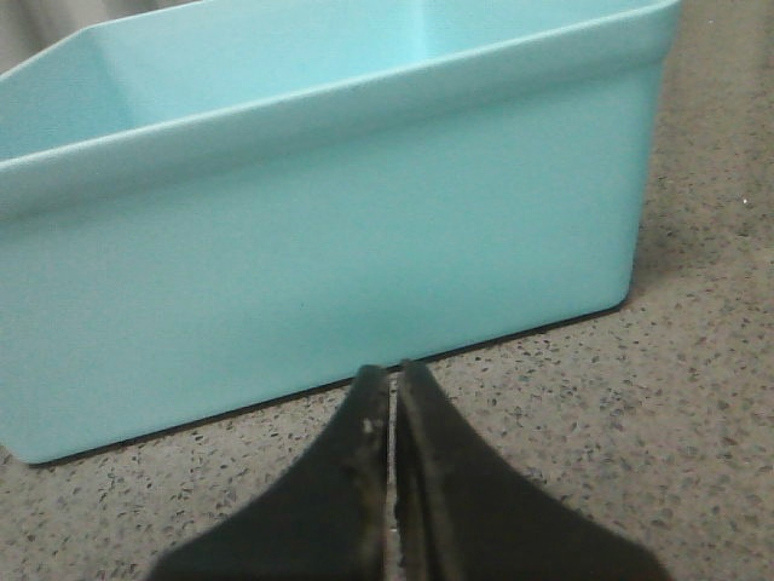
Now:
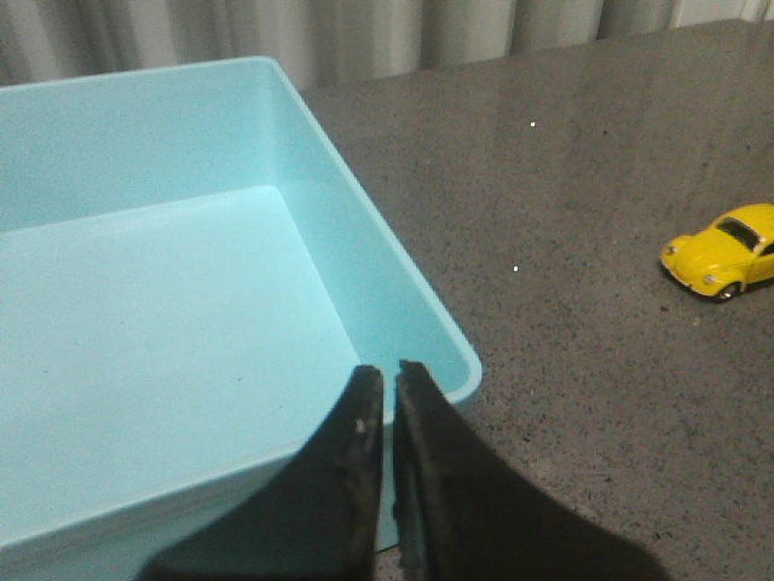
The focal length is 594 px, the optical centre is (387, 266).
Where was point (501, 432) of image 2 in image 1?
[712, 233]
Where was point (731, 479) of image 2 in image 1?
out of view
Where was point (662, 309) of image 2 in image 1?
out of view
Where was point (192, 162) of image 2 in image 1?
[349, 75]
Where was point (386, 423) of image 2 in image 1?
on the gripper
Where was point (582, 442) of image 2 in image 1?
out of view
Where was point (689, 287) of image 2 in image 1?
out of view
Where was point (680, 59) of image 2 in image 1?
out of view
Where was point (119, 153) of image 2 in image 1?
[284, 68]
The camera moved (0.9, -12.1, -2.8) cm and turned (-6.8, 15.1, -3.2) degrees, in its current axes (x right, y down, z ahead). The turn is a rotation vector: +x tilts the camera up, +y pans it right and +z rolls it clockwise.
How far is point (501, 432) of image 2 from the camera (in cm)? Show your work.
Same point in image 1: (712, 233)
Lens distortion: small
Without the rotation = (712, 233) rotated by (6.8, -15.1, 3.2) degrees = (536, 181)
Shift in y = 181 − 432 = -251 px
Pixels from centre = 181 − 266 = -85 px
Depth = (focal length × move down − pixels from centre × move ahead) ÷ shift = (594 × (-12.1) − (-85) × (-2.8)) ÷ (-251) = (-7187.4 − 238) ÷ (-251) = -7425.4 ÷ (-251) = 29.6 cm
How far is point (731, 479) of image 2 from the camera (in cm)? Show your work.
Same point in image 1: out of view, so can't triangulate
Depth by eye ≈ 27.9 cm
